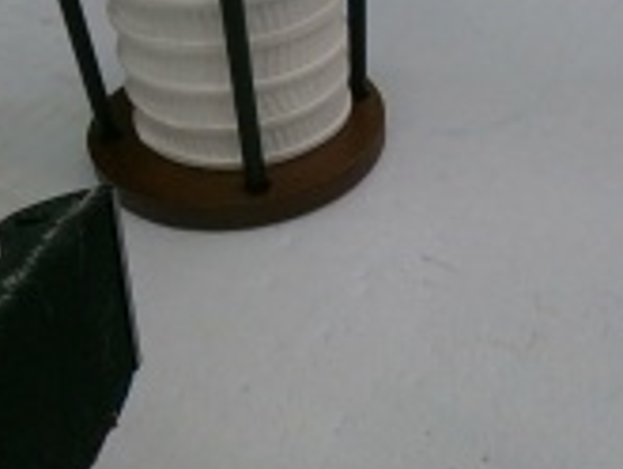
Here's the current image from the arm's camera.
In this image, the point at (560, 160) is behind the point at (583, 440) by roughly 91 millimetres.
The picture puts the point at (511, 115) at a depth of 312 millimetres.
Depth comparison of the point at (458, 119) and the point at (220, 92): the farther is the point at (458, 119).
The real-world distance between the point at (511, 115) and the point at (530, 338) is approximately 117 millimetres.
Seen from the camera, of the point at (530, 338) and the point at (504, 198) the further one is the point at (504, 198).
